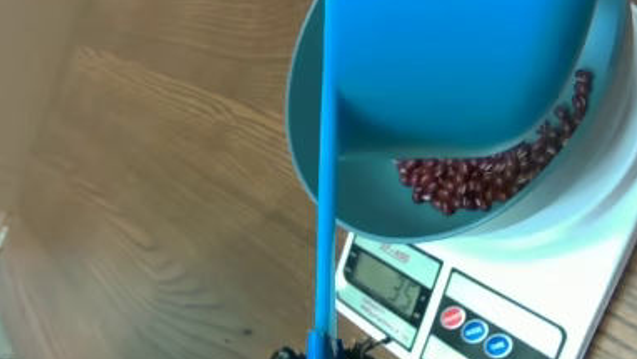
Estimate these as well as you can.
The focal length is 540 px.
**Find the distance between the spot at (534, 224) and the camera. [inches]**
Around 9.5 in.

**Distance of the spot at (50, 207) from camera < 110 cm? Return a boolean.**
true

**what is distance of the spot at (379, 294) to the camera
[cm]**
32.1 cm from the camera.

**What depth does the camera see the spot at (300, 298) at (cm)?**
It's roughly 38.9 cm from the lens.

